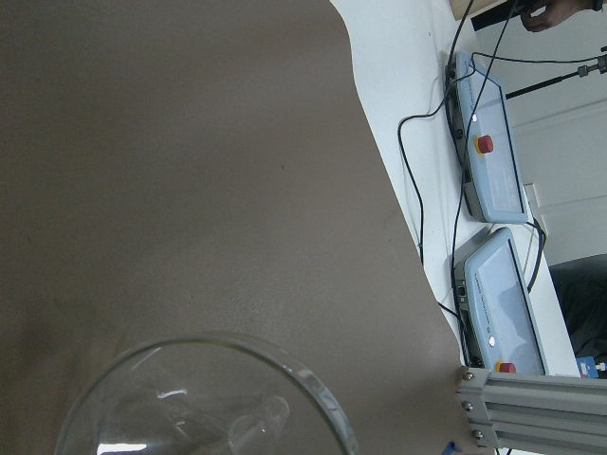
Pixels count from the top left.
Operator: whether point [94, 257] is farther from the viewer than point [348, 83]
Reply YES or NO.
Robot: NO
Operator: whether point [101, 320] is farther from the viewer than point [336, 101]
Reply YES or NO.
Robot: NO
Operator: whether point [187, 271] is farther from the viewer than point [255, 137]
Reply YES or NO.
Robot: NO
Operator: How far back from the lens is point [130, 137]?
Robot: 0.224 m
